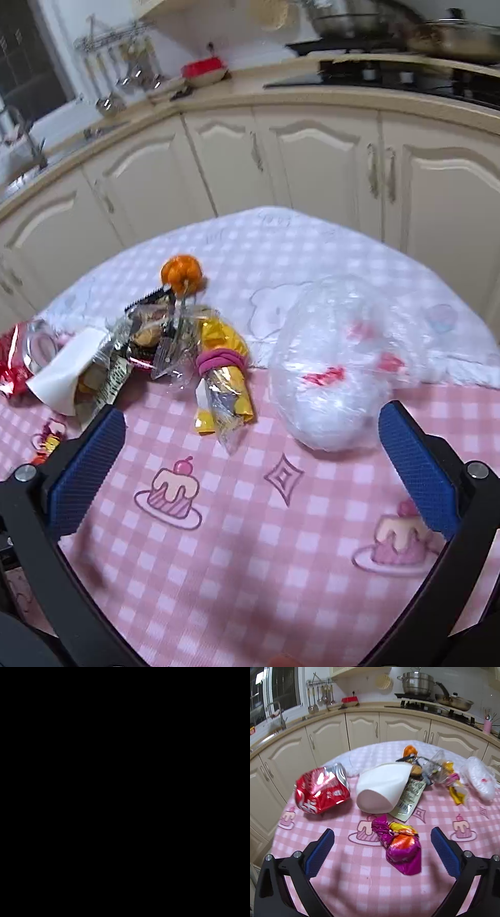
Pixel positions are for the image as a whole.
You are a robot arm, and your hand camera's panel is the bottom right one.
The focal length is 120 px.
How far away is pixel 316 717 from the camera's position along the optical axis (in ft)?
2.496

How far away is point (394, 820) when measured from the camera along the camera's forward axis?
168mm

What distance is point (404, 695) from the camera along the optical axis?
2.271ft

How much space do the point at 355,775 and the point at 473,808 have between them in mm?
249

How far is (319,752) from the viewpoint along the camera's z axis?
0.954 m

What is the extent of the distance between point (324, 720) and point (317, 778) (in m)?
0.951

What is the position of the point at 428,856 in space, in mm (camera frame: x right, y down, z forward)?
(68, 82, 123)

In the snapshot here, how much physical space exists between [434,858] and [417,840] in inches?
1.81

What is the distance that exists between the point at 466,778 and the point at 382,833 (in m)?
0.224

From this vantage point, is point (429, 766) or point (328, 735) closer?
point (429, 766)

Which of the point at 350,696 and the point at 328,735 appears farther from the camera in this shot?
the point at 350,696

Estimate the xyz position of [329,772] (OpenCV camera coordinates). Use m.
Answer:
(-0.077, -0.033, 0.188)

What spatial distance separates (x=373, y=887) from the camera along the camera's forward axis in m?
0.102

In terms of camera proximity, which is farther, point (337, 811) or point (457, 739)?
point (457, 739)

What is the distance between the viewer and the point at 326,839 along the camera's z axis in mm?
93

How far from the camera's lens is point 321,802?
16.7cm

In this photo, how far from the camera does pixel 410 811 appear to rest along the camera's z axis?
0.173 metres
